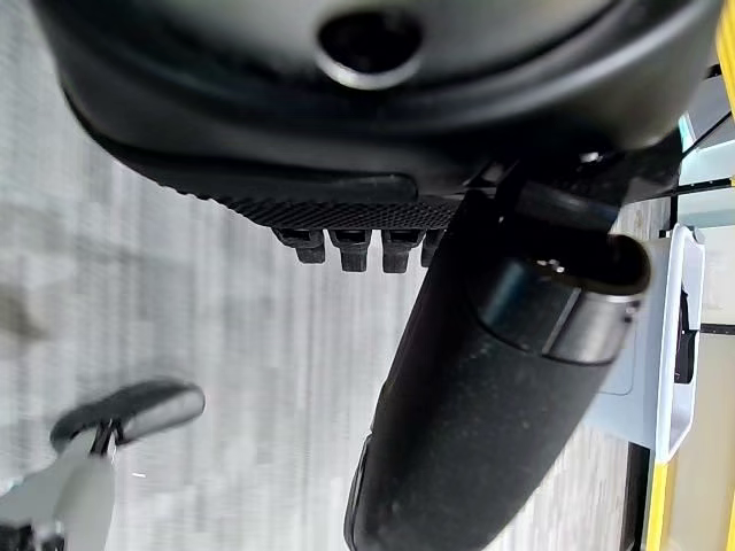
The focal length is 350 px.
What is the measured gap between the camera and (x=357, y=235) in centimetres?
16.0

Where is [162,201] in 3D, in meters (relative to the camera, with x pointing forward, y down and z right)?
(0.504, -0.129, -0.329)

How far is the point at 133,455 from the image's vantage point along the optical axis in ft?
1.659

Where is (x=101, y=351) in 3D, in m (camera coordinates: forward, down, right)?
(0.476, 0.087, -0.396)

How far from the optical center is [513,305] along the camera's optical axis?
0.055m

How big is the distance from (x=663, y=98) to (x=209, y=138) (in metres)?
0.063

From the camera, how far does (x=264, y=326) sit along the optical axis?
0.609m

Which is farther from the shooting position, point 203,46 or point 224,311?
point 224,311

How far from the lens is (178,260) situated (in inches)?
20.59

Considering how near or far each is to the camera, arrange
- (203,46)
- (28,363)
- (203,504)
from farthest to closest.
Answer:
(203,504), (28,363), (203,46)

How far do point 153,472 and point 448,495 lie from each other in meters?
0.629

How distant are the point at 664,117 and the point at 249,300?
61.0 centimetres

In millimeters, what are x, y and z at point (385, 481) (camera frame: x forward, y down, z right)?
(72, 40, 0)

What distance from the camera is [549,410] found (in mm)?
61

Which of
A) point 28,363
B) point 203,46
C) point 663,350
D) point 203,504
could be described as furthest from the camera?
point 663,350

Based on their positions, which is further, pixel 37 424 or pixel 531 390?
pixel 37 424

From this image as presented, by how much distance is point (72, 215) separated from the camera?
44.6 cm

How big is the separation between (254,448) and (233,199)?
65.1cm

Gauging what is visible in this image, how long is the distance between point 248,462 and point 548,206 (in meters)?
0.693

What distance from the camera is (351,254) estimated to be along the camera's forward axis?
19.0 cm

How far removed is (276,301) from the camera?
2.028 feet

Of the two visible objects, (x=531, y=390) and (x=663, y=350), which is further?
(x=663, y=350)
